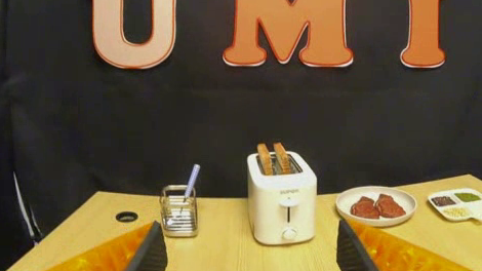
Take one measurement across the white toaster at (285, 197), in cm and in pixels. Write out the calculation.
Physical size ≈ 12.0 cm
Edges: (248, 199), (315, 197)
Size in the image = √((315 - 248)² + (199 - 197)²) = 67 px
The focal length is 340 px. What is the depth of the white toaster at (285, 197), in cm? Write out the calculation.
Distance from the camera = focal length × physical size / size in the image = 340 × 12.0 / 67 = 60.9 cm
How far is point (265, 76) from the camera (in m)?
0.84
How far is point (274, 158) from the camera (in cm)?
68.8
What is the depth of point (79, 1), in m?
0.83
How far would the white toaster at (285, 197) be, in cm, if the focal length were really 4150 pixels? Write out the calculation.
Distance from the camera = focal length × physical size / size in the image = 4150 × 12.0 / 67 = 743.3 cm
